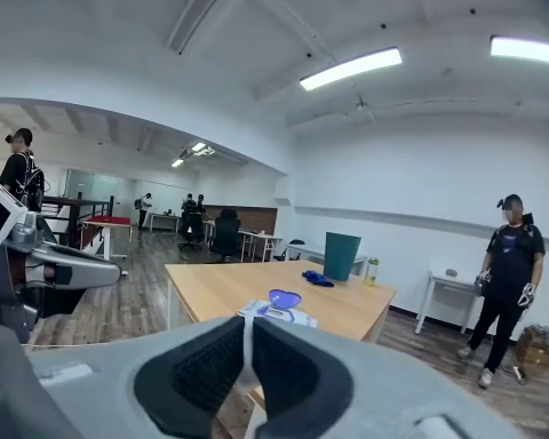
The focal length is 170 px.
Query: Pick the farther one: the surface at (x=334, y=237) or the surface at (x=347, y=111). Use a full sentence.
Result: Measured from the camera, the farther of the surface at (x=334, y=237) and the surface at (x=347, y=111) is the surface at (x=347, y=111).
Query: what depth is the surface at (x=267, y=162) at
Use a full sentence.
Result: Looking through the camera, the surface at (x=267, y=162) is about 3.22 meters away.
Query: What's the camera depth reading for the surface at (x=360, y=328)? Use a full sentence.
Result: Relative to the camera, the surface at (x=360, y=328) sits at a depth of 0.47 meters.
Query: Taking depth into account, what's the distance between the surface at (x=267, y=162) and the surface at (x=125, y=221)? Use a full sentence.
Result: The straight-line distance between the surface at (x=267, y=162) and the surface at (x=125, y=221) is 2.59 meters.
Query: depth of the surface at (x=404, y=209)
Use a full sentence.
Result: From the look of it, the surface at (x=404, y=209) is 2.31 meters from the camera.
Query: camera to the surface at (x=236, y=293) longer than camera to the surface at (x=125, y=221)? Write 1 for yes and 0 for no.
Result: 0
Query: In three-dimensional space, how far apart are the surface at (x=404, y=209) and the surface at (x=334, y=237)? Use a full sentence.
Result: The distance from the surface at (x=404, y=209) to the surface at (x=334, y=237) is 2.03 meters.
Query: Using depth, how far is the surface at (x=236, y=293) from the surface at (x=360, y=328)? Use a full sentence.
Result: The estimated distance from the surface at (x=360, y=328) to the surface at (x=236, y=293) is 0.45 meters.
